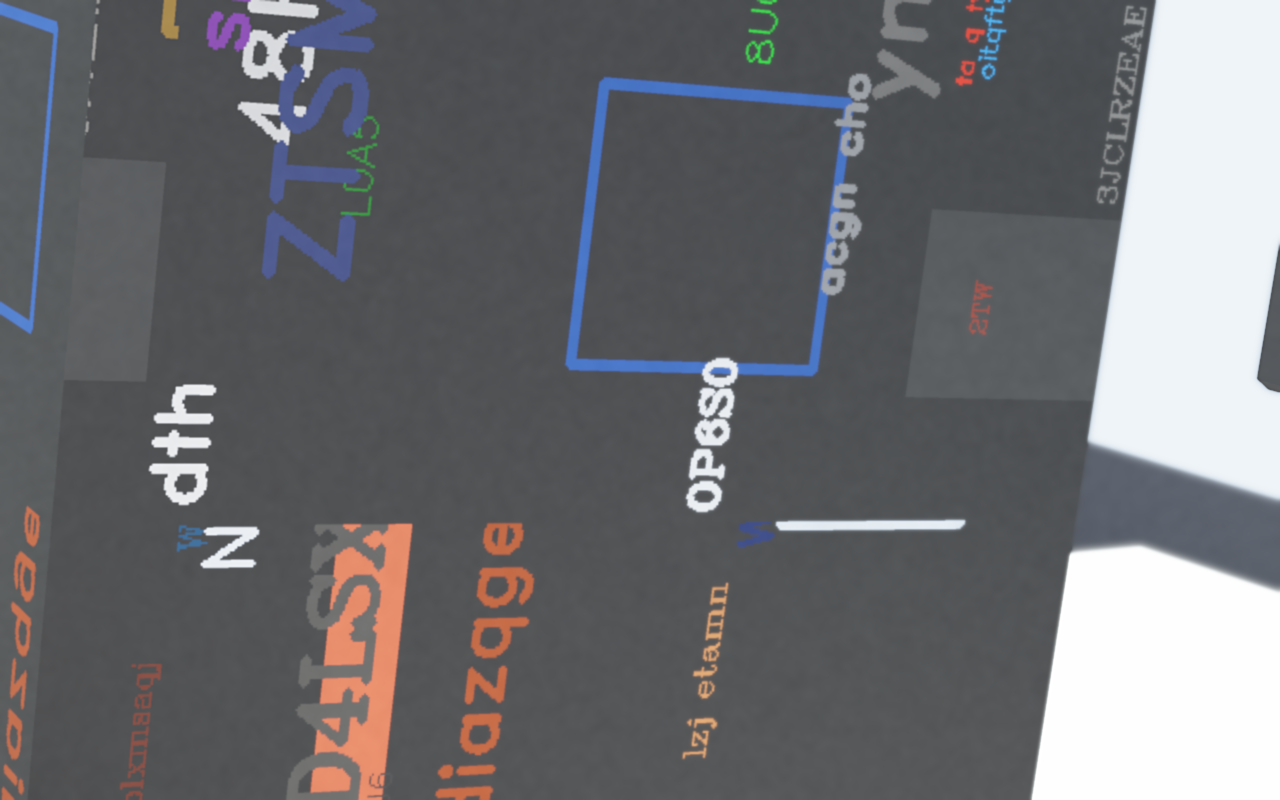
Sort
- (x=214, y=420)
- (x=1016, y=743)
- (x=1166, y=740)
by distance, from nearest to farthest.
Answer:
1. (x=214, y=420)
2. (x=1016, y=743)
3. (x=1166, y=740)

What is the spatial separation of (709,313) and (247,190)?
0.072m

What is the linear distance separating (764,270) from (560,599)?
55 mm

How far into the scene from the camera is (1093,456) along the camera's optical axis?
227.53 inches

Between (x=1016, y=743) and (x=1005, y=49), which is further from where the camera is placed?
(x=1016, y=743)

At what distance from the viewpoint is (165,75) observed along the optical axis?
0.348 metres

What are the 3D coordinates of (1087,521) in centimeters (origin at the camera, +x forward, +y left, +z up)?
(513.4, -81.9, -22.2)

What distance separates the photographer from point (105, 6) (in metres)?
0.342

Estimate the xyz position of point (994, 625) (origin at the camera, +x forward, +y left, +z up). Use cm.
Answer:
(43.2, -5.5, -3.5)

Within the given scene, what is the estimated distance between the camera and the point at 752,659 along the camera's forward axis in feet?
1.348

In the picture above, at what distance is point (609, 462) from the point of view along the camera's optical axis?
39.2 cm

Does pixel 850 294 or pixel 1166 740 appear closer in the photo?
pixel 850 294

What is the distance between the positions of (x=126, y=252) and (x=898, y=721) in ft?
0.476

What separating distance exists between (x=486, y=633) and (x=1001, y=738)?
94 millimetres

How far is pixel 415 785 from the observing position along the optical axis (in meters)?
0.388

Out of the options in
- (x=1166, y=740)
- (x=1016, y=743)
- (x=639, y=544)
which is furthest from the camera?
(x=1166, y=740)

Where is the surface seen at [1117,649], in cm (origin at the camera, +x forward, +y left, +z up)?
(69.8, -11.9, -6.2)

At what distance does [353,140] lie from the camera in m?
0.362

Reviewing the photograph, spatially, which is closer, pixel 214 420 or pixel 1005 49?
pixel 214 420

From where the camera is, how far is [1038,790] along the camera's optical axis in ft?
1.889

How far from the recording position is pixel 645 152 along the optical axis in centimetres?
38.3

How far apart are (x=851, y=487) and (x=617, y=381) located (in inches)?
1.74

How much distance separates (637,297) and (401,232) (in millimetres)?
37
